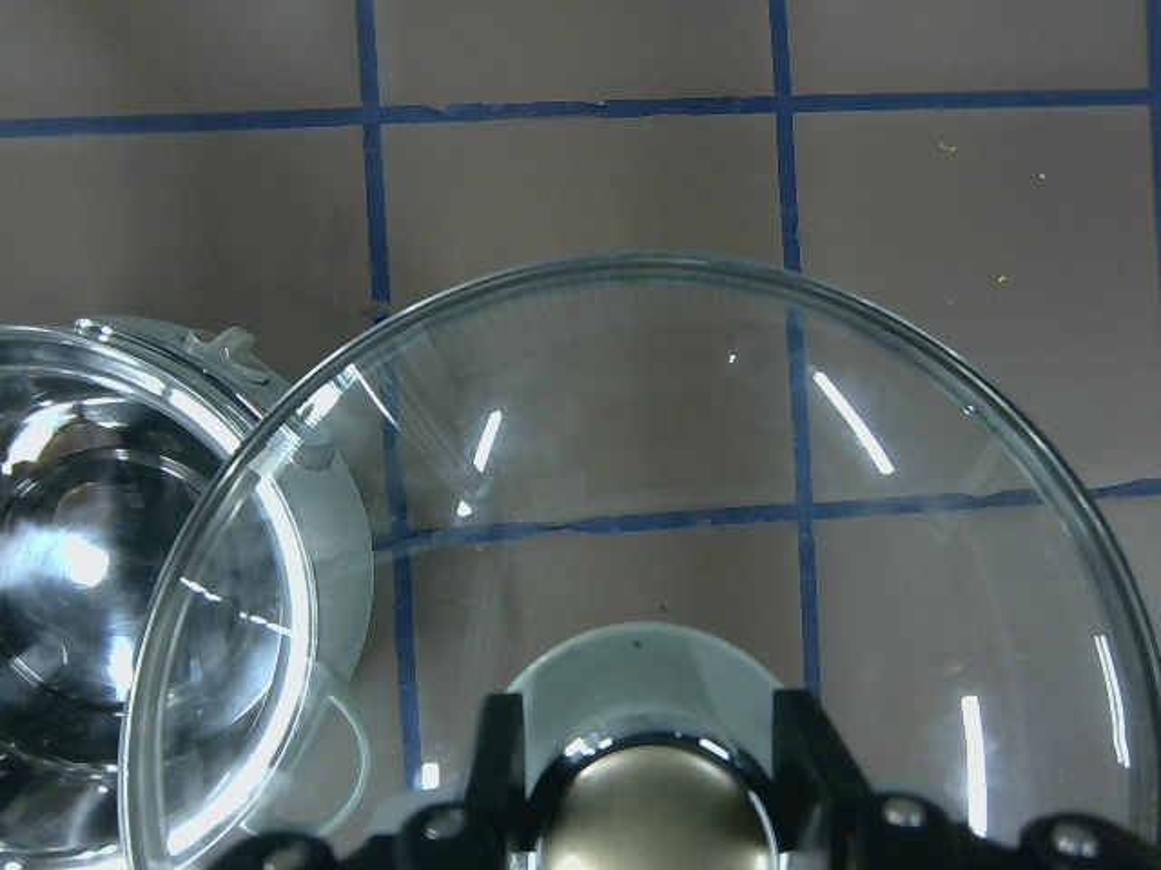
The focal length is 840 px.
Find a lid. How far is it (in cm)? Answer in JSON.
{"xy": [719, 448], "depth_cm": 47.8}
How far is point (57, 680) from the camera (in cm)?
41.6
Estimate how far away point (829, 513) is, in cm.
49.2
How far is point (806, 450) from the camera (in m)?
0.484
